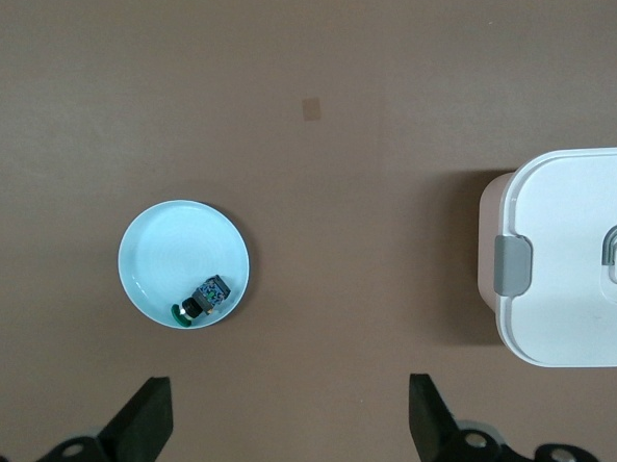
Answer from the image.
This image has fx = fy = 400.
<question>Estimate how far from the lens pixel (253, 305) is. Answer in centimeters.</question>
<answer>Approximately 59.6cm</answer>
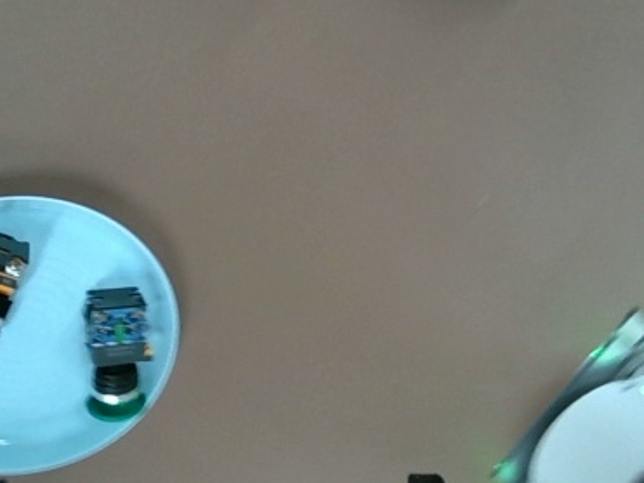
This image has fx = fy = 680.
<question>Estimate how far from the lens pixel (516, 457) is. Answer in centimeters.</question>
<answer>Approximately 63.1cm</answer>
